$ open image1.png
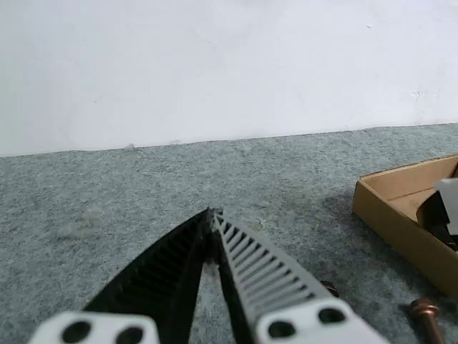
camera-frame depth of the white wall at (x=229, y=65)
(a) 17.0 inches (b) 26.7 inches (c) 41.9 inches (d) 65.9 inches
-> a
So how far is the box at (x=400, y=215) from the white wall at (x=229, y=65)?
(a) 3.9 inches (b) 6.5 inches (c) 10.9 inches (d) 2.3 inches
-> c
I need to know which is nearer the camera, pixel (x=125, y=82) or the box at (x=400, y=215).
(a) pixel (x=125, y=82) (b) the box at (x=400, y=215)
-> b
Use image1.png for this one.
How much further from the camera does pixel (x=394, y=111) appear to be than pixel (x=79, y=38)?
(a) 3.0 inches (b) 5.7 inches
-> b
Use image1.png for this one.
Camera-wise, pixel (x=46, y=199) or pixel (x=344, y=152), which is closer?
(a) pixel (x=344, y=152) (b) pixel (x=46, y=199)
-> b
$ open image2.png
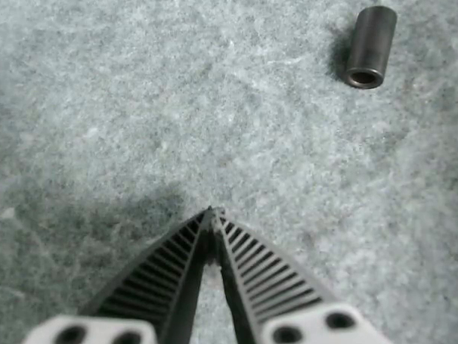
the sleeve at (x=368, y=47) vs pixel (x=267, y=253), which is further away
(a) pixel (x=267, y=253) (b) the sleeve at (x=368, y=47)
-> b
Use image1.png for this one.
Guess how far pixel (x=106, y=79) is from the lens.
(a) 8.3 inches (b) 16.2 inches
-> b
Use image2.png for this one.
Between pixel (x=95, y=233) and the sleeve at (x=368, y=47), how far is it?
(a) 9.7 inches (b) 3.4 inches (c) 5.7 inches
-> c
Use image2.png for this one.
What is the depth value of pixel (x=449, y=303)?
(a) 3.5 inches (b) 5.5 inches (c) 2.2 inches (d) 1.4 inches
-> b
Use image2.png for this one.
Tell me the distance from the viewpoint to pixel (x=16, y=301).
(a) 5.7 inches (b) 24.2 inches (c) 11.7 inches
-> a
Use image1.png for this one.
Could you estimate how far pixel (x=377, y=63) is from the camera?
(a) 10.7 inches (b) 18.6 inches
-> b
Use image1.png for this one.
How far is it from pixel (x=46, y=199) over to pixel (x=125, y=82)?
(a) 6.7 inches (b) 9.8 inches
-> a
